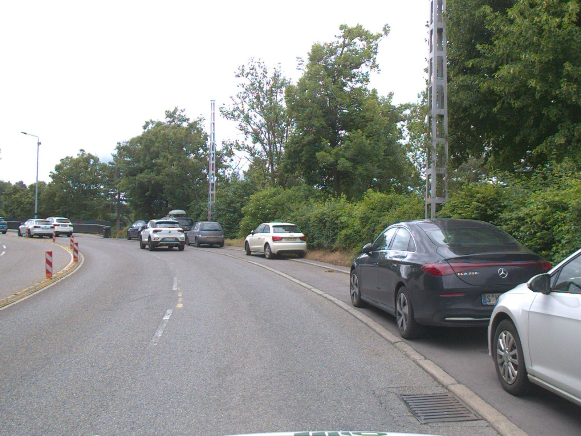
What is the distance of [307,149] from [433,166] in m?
15.2

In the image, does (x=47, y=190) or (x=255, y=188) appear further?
(x=47, y=190)

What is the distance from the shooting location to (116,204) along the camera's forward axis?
6643 cm

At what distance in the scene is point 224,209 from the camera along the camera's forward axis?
125 ft

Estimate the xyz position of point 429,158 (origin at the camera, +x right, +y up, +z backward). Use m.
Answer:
(3.24, 1.32, -13.61)

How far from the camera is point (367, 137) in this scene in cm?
2962

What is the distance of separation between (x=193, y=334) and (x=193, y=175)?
36.1 meters

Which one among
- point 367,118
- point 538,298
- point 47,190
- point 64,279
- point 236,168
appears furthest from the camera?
point 47,190

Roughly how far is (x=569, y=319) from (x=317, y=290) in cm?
885

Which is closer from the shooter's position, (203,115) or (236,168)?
(236,168)

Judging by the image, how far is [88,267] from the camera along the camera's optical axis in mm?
19305

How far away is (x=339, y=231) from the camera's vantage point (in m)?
21.5

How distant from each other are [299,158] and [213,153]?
437 inches

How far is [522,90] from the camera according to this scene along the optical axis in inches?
475

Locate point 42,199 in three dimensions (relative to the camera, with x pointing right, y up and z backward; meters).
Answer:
(-29.13, 2.11, -69.95)

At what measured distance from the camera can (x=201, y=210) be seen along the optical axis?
134 feet

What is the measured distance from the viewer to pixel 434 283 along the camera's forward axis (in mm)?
6834

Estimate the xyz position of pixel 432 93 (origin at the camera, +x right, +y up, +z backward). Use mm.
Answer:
(3417, 2857, -13992)

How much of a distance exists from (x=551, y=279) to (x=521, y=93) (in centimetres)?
894

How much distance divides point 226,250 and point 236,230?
601cm

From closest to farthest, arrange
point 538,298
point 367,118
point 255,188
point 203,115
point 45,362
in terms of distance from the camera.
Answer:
1. point 538,298
2. point 45,362
3. point 367,118
4. point 255,188
5. point 203,115

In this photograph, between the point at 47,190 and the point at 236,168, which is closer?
the point at 236,168

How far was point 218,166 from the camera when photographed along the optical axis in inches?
1837
